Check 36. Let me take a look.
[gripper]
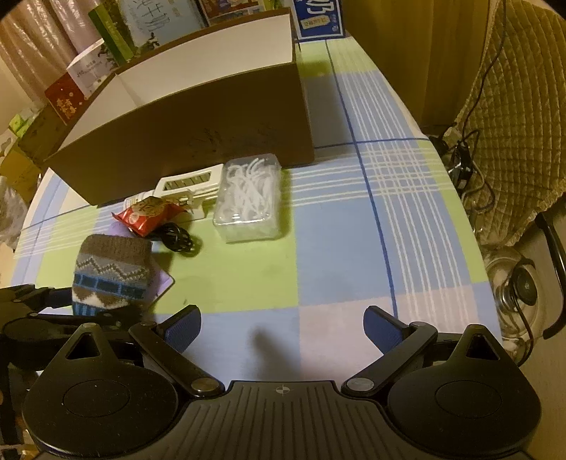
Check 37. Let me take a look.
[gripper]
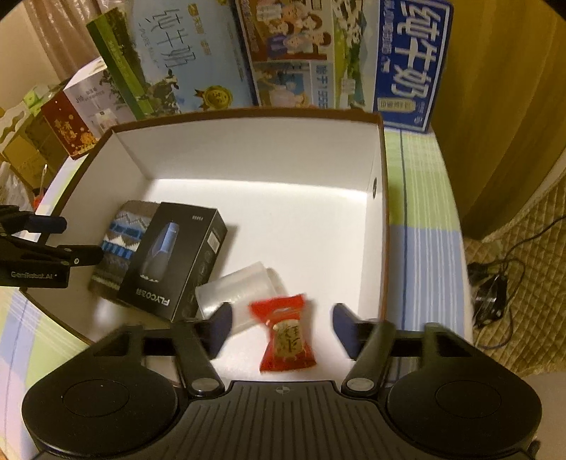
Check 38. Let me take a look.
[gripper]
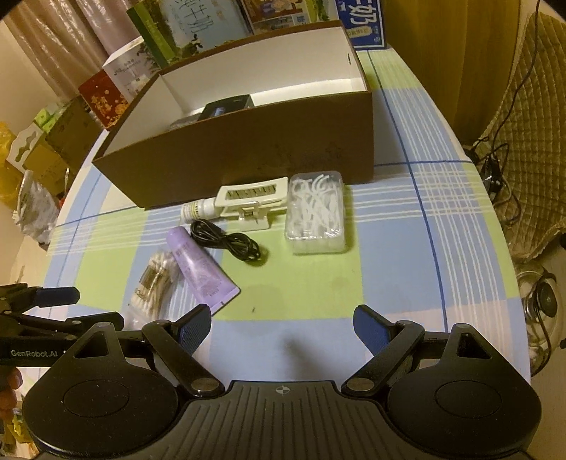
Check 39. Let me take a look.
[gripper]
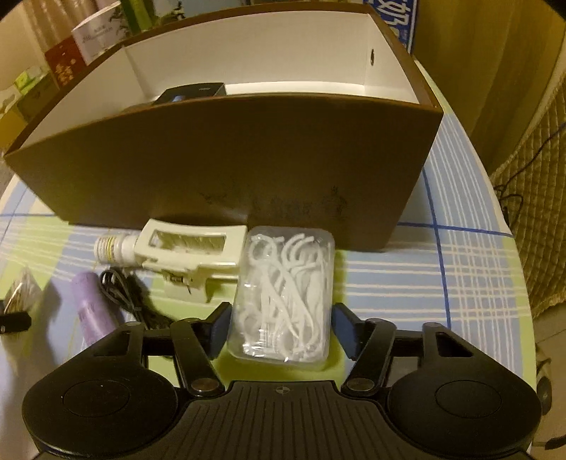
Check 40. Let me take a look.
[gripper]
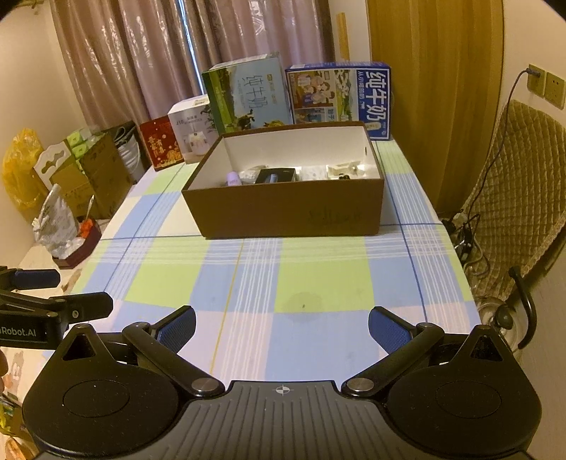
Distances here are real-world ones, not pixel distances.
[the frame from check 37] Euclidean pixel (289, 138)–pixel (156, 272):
0.194m.
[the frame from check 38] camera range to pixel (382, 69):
0.388m.
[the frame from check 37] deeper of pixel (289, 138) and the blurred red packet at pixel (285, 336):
Pixel (289, 138).
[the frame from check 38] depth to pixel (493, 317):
0.183m.
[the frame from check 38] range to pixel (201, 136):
0.239m.
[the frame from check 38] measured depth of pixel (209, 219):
0.323m.
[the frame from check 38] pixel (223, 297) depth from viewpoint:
0.262m.
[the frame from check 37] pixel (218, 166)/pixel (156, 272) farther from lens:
Pixel (218, 166).
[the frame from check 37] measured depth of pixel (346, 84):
0.323m.
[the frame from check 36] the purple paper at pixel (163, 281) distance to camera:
0.239m.
